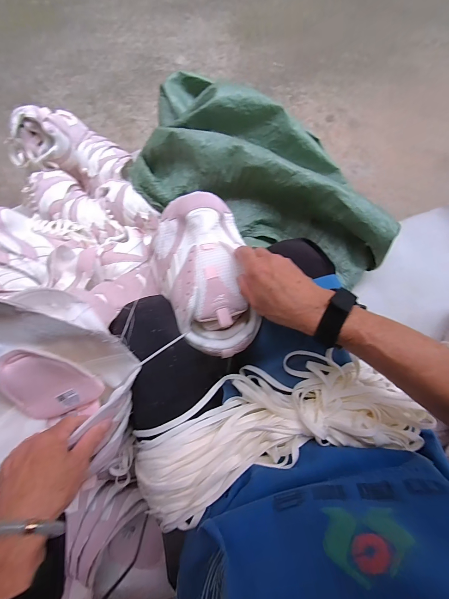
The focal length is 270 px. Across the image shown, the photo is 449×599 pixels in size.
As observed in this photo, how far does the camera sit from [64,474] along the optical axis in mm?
268

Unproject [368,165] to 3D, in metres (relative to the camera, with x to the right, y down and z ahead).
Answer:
(0.477, -0.445, 0.908)

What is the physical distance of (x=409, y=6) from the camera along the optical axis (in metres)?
1.12

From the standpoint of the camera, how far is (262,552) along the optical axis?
0.772ft

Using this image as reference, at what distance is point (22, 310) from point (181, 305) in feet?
0.56

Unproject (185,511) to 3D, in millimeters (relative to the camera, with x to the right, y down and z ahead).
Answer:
(-47, 255, 329)

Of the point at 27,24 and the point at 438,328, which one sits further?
the point at 27,24

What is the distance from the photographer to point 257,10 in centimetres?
113.0

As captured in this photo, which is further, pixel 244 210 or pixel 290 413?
pixel 244 210

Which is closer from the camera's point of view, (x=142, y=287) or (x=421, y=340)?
(x=421, y=340)

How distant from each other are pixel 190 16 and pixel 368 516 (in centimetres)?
164.3

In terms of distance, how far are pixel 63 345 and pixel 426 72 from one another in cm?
155.2

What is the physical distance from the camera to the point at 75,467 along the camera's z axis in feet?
0.92

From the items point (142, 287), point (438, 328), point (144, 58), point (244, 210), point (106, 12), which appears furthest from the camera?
point (106, 12)

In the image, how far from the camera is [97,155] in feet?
2.60

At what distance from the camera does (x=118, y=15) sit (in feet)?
3.86

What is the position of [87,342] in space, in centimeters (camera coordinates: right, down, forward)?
(-15.6, 4.9, 31.3)

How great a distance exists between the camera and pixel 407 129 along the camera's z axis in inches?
37.64

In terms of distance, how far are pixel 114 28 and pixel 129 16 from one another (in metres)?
0.10

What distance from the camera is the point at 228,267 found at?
14.59 inches

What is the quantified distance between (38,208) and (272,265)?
2.348ft

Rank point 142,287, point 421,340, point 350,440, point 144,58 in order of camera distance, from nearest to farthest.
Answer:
point 421,340 → point 350,440 → point 142,287 → point 144,58

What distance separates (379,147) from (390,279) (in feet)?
1.49
